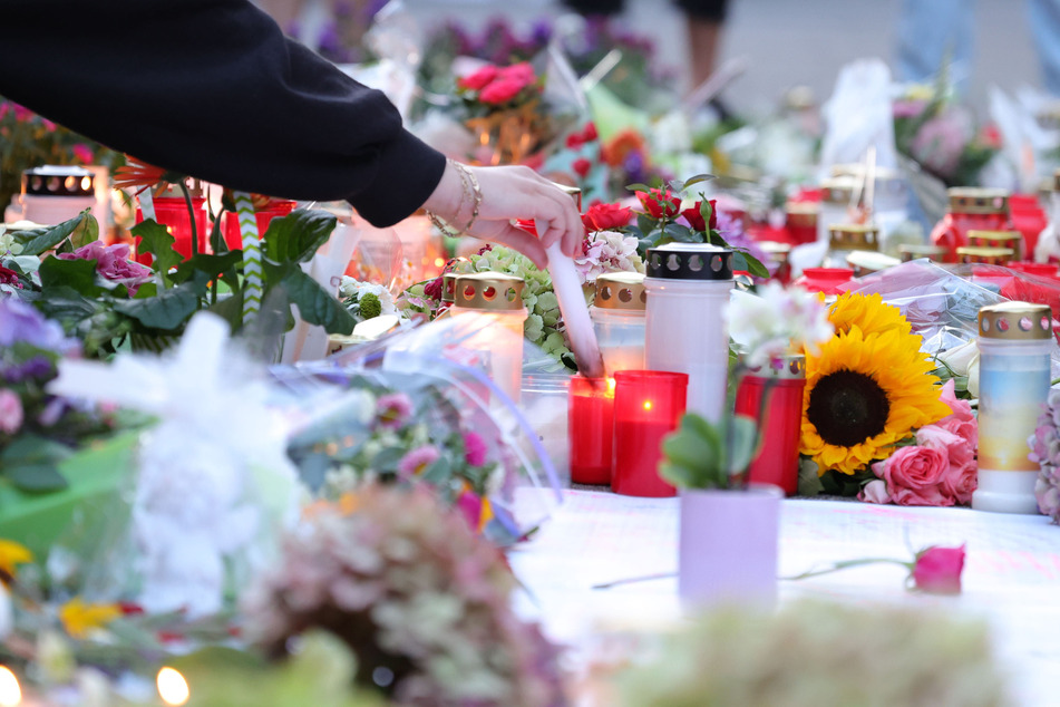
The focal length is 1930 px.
The maximum extent of the gold candle lid at pixel column 1015, row 321 is roughly 0.2 ft.
Width-wise, the glass candle holder at pixel column 1010, row 403 comes in at 0.2 ft.
Between the glass candle holder at pixel column 1010, row 403 and the red glass candle at pixel column 776, row 420, the bigger item is the glass candle holder.
